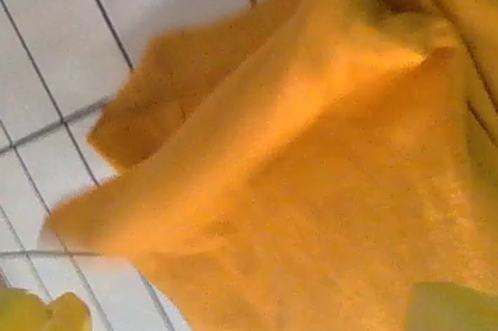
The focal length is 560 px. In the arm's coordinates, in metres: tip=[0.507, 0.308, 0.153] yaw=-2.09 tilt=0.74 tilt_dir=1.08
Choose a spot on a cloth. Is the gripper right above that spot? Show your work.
Cloth: pixel (358, 139)
Going straight down, the gripper lands at: (453, 104)
Error right in the picture ~ -0.027 m
Error up in the picture ~ -0.023 m
Picture right, in the arm's axes = (cos(yaw), sin(yaw)) = (cos(-2.09), sin(-2.09)) = (-0.496, -0.868)
Picture up, in the arm's axes = (-sin(yaw), cos(yaw)) = (0.868, -0.496)
Move = error right * picture right + error up * picture up = -0.027 * (-0.496, -0.868) + (-0.023) * (0.868, -0.496) = (-0.007, 0.035) m
New position = tip + move = (0.507, 0.308) + (-0.007, 0.035) = (0.500, 0.343) m
Distance to move = sqrt((-0.007)**2 + 0.035**2) = 0.036 m
Lined up (within 0.02 m)? 0.036 >= 0.02, so no
